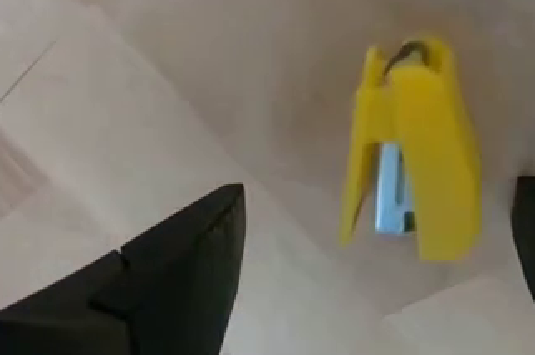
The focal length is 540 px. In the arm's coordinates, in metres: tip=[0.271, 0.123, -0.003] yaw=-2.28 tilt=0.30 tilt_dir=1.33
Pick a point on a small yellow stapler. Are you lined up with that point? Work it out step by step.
Small yellow stapler: at (412, 133)
Where the gripper would land: (376, 201)
Gap right in the image ≈ 0.007 m
Gap up in the image ≈ 0.023 m
Image right, in the arm's axes = (cos(yaw), sin(yaw)) = (cos(-2.28), sin(-2.28)) = (-0.651, -0.759)
Image up, in the arm's axes = (-sin(yaw), cos(yaw)) = (0.759, -0.651)
Move = gap right × image right + gap up × image up = 0.007 × (-0.651, -0.759) + 0.023 × (0.759, -0.651) = (0.013, -0.020) m
Goal = tip + move = (0.271, 0.123) + (0.013, -0.020) = (0.284, 0.103) m
Length of the move = √(0.013² + (-0.020)²) = 0.024 m
Lined up (within 0.02 m)? 0.024 ≥ 0.02, so no
